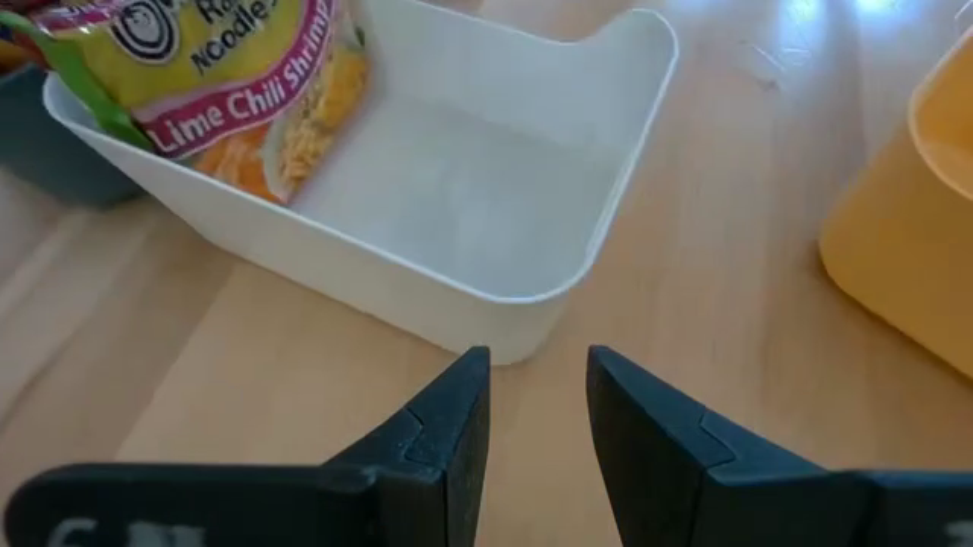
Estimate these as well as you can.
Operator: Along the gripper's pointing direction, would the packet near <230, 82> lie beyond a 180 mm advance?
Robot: No.
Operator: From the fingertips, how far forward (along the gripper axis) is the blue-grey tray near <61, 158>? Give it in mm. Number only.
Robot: 111
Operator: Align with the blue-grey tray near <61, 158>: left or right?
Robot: left
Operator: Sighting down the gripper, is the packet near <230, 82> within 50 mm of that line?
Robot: No.
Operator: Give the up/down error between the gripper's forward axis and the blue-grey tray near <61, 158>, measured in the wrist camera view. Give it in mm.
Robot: up: 33
